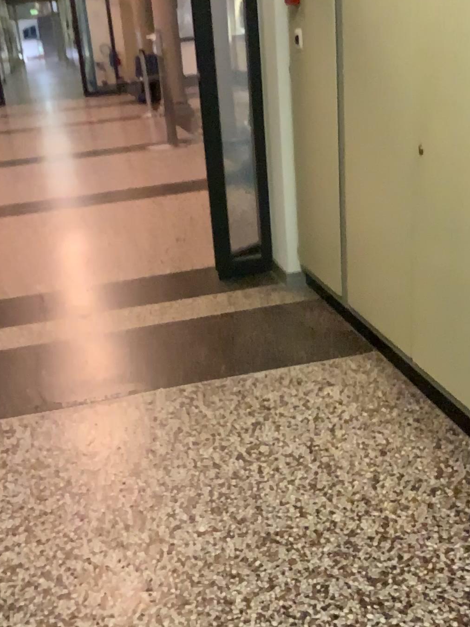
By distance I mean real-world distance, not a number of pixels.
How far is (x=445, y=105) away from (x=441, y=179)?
0.76 ft

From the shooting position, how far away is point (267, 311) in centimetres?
376

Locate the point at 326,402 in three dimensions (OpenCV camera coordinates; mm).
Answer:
(350, 339, 2876)

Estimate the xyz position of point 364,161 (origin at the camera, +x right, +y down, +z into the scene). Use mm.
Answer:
(520, -609, 3007)

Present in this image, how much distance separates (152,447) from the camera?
8.83ft

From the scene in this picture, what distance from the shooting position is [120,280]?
4352 mm

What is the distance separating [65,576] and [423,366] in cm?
148

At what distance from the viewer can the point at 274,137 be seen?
3961 millimetres

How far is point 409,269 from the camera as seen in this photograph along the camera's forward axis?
2773 mm

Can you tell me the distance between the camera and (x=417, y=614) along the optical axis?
6.18ft

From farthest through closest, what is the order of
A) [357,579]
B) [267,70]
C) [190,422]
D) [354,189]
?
[267,70], [354,189], [190,422], [357,579]

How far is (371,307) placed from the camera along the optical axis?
10.7 ft

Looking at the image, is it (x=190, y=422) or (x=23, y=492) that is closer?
(x=23, y=492)

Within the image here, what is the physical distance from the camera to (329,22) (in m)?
3.10

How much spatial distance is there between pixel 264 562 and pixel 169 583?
27 centimetres

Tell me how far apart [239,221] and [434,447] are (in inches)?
87.9

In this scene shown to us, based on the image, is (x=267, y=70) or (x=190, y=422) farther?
(x=267, y=70)

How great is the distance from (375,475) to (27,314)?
2271 mm

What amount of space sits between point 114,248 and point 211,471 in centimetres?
264

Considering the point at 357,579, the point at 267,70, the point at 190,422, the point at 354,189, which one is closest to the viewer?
the point at 357,579

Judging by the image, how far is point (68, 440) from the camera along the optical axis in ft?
9.10

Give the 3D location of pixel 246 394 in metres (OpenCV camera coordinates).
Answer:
(0.04, 0.33, 2.98)
